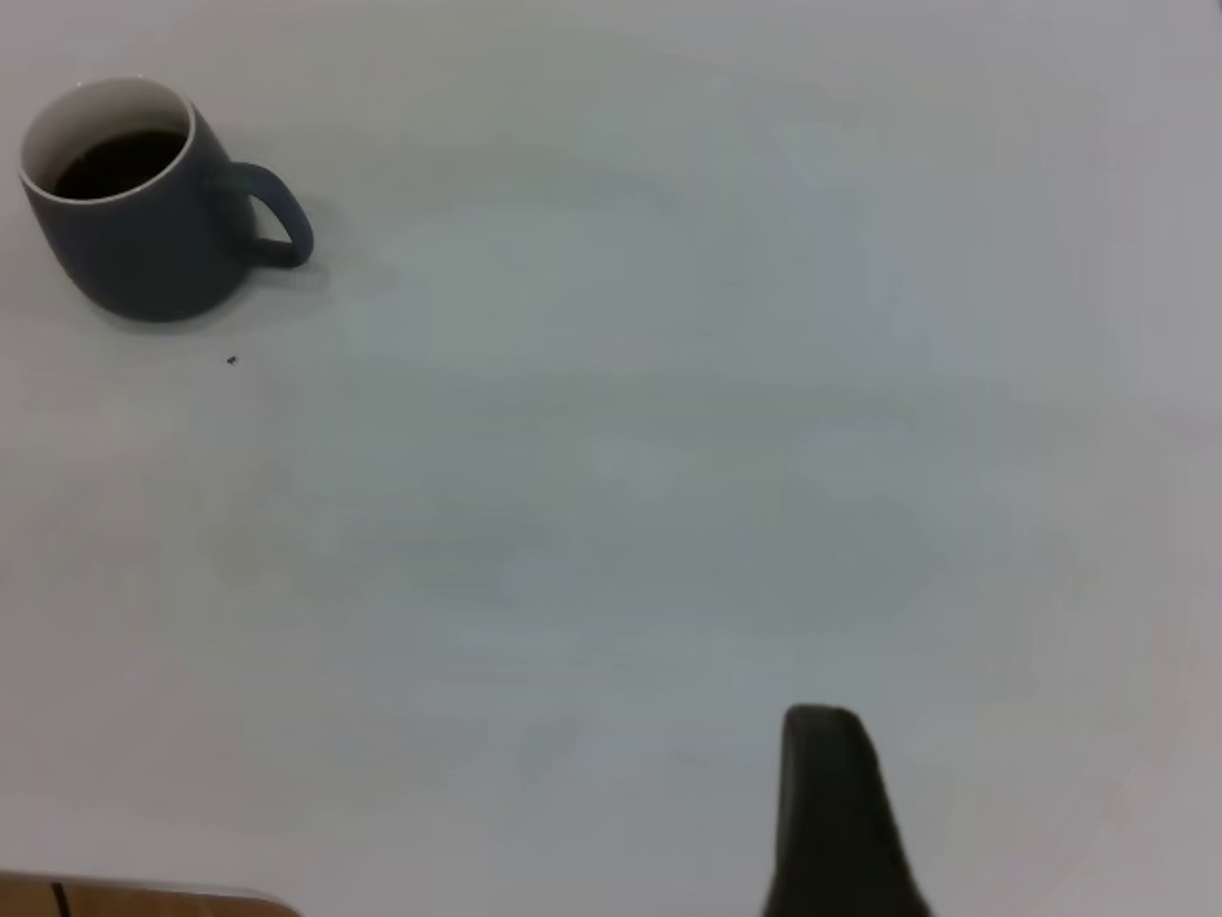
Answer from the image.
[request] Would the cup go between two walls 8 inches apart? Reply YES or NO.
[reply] YES
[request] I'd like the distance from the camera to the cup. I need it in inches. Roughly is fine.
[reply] approximately 21 inches
